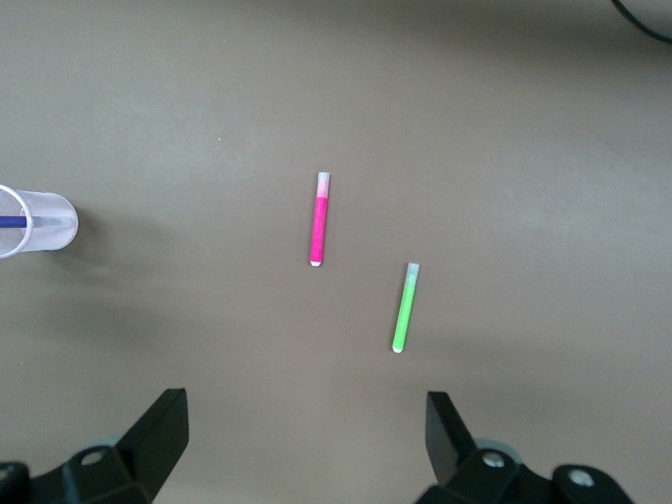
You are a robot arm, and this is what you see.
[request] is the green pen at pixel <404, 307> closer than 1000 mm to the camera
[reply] yep
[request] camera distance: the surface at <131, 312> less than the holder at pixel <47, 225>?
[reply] nope
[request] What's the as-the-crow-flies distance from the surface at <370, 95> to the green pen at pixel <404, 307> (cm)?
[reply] Looks like 30.6 cm.
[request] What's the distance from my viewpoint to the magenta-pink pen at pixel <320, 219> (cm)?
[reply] Roughly 57.6 cm.
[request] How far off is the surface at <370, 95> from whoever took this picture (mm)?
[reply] Around 574 mm.
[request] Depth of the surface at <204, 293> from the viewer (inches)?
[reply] About 23.3 in from the camera.
